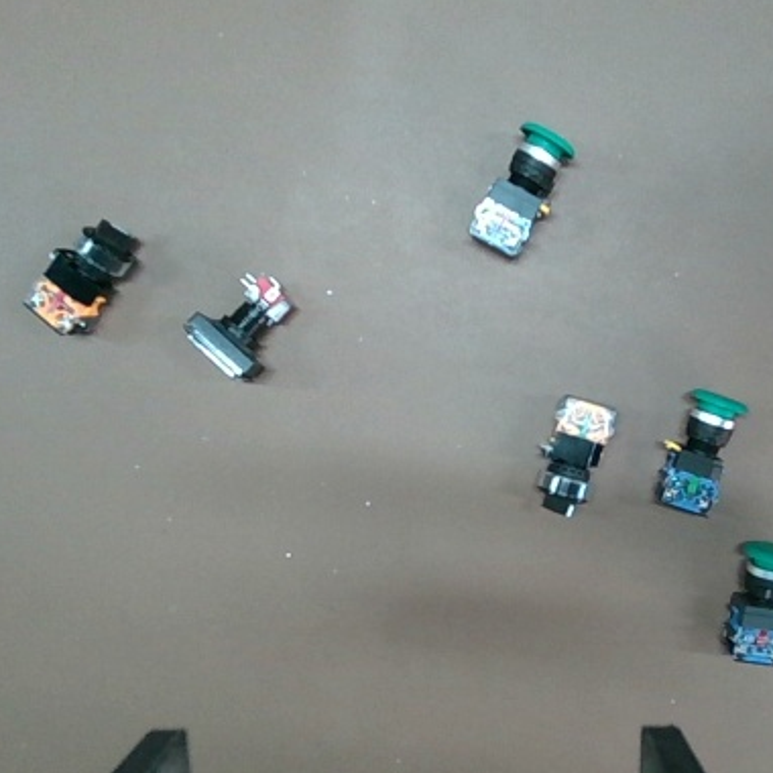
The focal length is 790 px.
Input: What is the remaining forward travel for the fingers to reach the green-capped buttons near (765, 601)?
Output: 13.6 inches
